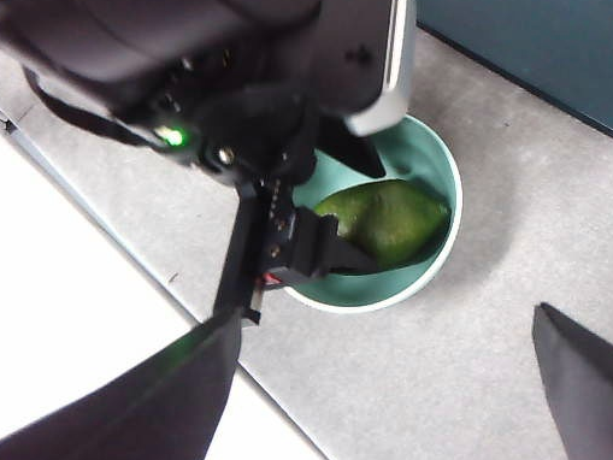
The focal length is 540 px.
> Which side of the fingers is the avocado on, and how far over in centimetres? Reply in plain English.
The left-right offset of the avocado with respect to the end effector is 0.3 cm to the left.
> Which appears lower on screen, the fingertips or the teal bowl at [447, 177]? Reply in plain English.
The fingertips are lower in the frame.
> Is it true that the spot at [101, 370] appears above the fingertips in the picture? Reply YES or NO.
NO.
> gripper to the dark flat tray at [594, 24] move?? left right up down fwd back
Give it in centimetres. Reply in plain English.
Your fingertips get to the dark flat tray if you move the hand 13.7 cm to the right, 4.5 cm up and 27.1 cm forward.
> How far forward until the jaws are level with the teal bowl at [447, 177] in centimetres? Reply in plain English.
The axial distance from the jaws to the teal bowl is 18.3 cm.
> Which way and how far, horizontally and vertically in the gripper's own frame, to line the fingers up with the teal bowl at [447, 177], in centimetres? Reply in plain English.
In gripper coordinates, pointing the fingers straight at the teal bowl at [447, 177] calls for a shift of 3.4 cm to the right and 3.0 cm down.
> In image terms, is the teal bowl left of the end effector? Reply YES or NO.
NO
